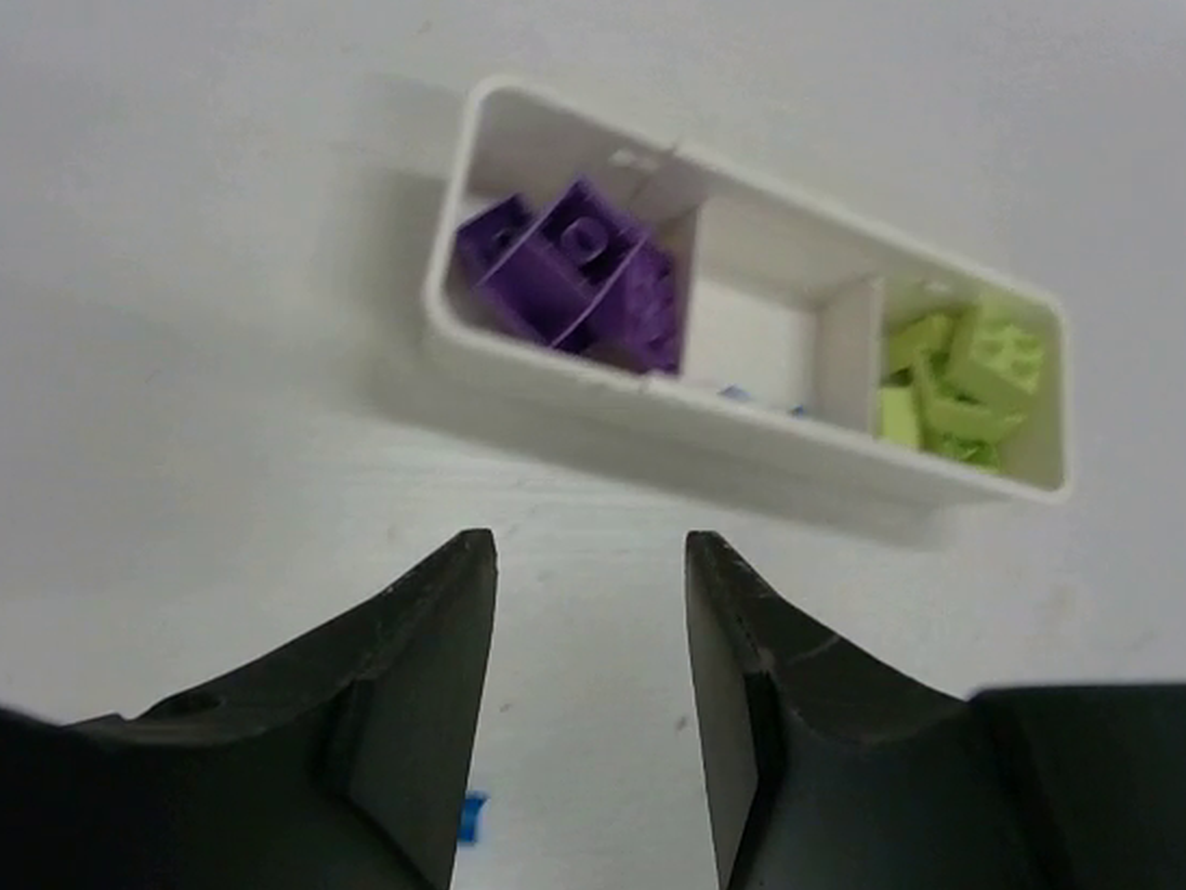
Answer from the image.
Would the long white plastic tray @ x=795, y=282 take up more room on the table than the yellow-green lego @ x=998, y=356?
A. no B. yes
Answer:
B. yes
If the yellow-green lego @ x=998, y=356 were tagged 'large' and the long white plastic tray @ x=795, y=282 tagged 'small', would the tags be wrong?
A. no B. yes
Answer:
B. yes
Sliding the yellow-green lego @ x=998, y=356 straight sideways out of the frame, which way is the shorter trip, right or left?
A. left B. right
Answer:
B. right
